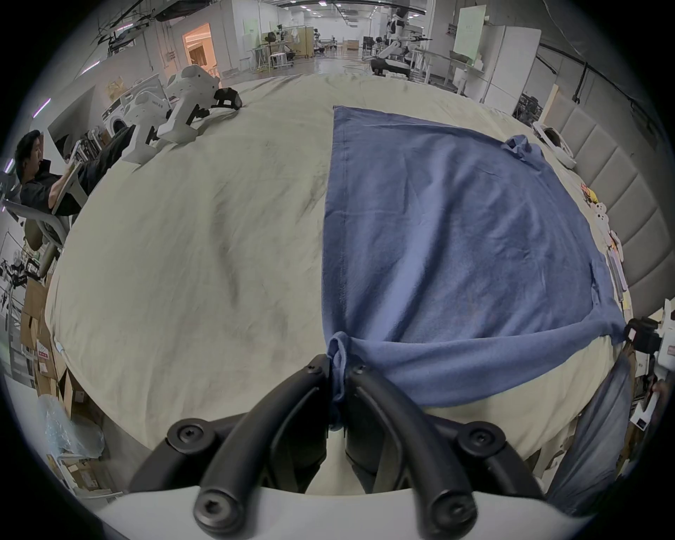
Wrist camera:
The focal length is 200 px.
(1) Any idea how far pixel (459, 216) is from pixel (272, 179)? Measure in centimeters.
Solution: approximately 22.1 cm
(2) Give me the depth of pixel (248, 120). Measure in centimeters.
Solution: approximately 30.8 cm
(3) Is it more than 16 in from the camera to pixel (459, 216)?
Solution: no
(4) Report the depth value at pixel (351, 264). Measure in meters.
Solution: approximately 0.166 m
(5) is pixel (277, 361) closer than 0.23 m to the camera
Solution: yes
